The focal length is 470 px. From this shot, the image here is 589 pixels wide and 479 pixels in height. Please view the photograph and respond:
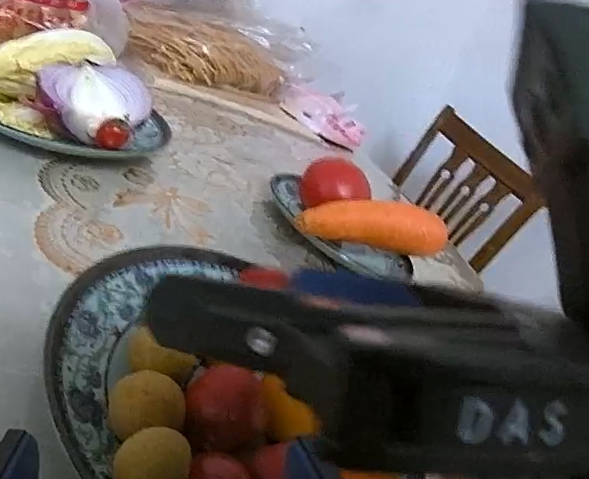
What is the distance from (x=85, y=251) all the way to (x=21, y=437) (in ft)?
0.479

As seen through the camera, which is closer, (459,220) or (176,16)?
(176,16)

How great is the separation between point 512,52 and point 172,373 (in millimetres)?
1618

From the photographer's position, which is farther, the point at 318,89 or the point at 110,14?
the point at 318,89

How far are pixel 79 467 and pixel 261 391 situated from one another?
7.2cm

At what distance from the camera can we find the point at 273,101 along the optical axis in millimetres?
754

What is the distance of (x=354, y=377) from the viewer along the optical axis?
0.064 metres

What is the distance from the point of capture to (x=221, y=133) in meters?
0.509

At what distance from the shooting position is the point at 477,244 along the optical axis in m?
1.200

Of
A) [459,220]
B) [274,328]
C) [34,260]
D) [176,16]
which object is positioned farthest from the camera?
[459,220]

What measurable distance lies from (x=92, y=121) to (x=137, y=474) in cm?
23.7

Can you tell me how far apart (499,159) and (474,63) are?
1.703 feet

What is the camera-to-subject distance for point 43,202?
9.25 inches

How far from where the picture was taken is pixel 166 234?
0.902ft

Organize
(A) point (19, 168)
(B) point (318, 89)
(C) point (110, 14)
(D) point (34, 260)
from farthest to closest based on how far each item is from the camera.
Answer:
1. (B) point (318, 89)
2. (C) point (110, 14)
3. (A) point (19, 168)
4. (D) point (34, 260)

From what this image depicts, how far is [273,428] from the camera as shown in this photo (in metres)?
0.160

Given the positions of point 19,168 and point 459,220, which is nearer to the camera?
point 19,168

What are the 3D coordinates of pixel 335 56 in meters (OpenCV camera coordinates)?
(0.152, -0.552, 1.347)

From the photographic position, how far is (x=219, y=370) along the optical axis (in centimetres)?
15.8

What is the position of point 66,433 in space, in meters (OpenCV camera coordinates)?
(-0.064, 0.055, 0.113)

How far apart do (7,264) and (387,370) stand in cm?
18.4

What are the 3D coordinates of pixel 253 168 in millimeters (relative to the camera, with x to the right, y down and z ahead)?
(-38, -70, 457)

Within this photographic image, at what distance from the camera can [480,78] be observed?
1.468m
